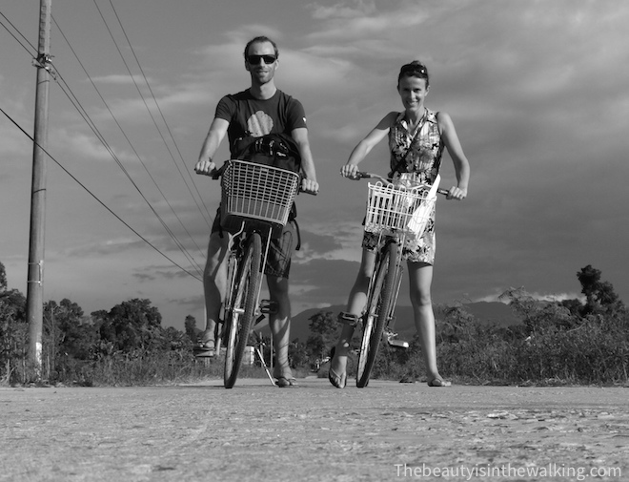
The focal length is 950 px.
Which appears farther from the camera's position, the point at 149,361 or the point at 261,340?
the point at 149,361

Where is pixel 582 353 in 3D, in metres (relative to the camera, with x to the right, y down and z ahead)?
(2.30, 0.96, 8.17)

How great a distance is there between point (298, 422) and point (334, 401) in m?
1.24

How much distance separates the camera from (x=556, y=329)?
9.47 m

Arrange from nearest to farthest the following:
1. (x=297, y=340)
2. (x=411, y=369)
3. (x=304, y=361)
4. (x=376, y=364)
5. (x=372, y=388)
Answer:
(x=372, y=388)
(x=411, y=369)
(x=376, y=364)
(x=304, y=361)
(x=297, y=340)

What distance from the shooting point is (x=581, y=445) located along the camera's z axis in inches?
107

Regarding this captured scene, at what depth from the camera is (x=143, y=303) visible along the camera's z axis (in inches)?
3000

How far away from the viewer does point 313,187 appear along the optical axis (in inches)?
249

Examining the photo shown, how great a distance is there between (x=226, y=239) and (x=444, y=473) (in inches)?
169

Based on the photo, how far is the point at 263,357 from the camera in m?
6.82

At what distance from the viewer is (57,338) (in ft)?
58.2

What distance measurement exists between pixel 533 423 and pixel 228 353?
3186mm

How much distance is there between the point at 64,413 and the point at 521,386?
4.48m

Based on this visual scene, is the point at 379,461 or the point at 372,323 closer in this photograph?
the point at 379,461

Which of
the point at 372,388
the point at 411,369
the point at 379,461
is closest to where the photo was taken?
the point at 379,461

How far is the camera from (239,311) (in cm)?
616

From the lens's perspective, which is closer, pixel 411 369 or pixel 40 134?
pixel 411 369

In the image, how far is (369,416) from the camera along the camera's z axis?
3.60 m

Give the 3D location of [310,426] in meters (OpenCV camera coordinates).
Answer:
(-0.01, 0.64, 3.29)

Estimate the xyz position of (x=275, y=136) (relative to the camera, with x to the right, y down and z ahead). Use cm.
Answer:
(-25, -67, 618)

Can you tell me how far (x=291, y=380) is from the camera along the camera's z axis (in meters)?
6.84

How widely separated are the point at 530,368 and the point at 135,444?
20.5 ft

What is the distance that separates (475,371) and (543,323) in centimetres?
254
